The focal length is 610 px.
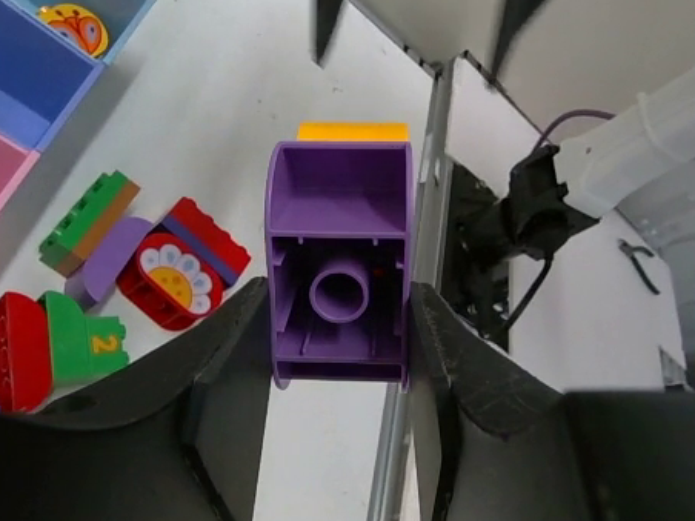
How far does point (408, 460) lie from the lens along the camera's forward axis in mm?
499

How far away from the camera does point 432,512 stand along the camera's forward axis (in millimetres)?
90

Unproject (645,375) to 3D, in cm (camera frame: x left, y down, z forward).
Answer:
(-43.3, 16.8, 87.3)

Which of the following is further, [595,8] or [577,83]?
[577,83]

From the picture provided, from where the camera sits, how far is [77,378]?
1.066 feet

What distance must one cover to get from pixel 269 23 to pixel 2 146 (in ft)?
1.121

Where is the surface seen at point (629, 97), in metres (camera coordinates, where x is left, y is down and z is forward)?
(-0.395, -0.228, 0.820)

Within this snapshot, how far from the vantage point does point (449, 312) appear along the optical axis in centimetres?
11.9

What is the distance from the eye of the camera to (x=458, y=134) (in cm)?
73.9

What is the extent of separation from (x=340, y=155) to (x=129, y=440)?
0.095 metres

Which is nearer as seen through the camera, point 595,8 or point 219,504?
point 219,504

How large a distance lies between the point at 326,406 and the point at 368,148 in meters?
0.354

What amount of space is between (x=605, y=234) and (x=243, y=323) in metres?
0.960

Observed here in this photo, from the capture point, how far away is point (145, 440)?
64 mm

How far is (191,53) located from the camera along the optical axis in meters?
0.496

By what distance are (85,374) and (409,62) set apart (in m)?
0.552

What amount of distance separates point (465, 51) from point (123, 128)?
1.789 ft

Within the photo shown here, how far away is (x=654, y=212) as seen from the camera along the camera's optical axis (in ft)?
3.525

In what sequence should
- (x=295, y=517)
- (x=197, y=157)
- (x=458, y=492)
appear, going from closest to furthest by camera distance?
(x=458, y=492)
(x=295, y=517)
(x=197, y=157)

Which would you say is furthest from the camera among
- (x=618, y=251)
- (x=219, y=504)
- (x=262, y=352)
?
(x=618, y=251)

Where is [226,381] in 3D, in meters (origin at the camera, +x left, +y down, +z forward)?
(0.019, 0.019, 0.098)

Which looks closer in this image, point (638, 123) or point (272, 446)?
point (272, 446)

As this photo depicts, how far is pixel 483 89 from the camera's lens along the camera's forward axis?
0.829 meters
